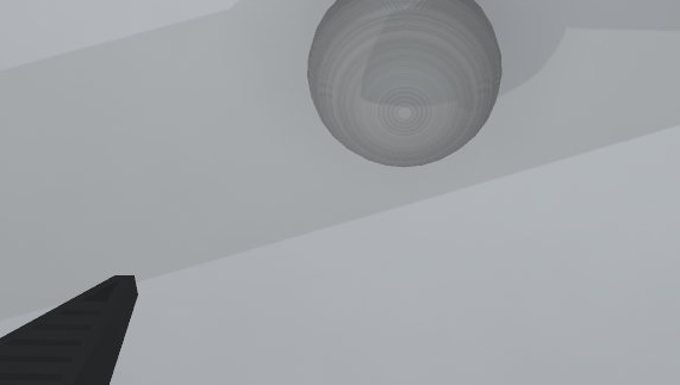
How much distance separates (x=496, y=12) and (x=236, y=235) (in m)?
0.129

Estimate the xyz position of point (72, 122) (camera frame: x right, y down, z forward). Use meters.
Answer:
(-0.097, -0.025, 0.262)

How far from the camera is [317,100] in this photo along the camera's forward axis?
0.205m

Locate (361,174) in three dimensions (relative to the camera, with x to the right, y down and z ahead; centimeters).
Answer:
(0.8, -0.7, 26.6)

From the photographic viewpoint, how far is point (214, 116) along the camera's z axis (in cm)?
25.7

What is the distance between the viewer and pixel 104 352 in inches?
4.85

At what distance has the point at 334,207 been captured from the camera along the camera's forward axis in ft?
0.902

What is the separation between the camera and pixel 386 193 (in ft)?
0.886

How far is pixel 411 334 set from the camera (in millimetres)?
306

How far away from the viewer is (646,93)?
0.242 m

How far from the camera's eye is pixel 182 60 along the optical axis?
24.7cm
